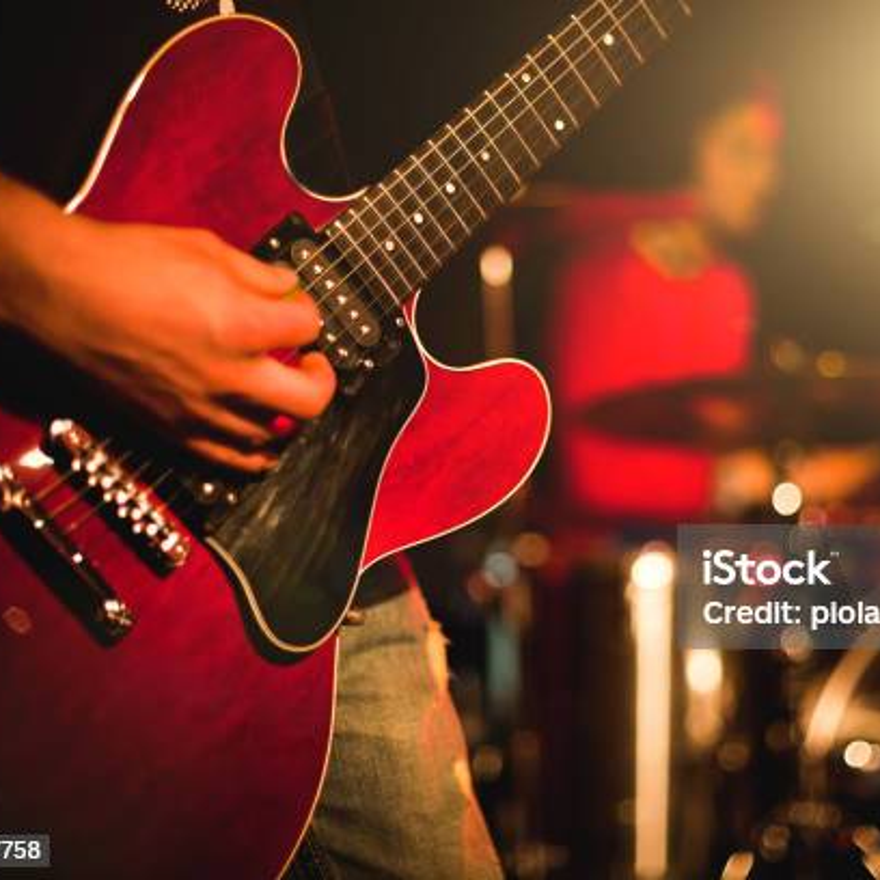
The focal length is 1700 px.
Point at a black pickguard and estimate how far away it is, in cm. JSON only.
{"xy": [318, 507], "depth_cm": 87.1}
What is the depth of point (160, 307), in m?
0.802
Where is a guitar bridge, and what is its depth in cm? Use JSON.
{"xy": [100, 497], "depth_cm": 81.9}
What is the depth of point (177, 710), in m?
0.834
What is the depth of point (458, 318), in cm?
103.9
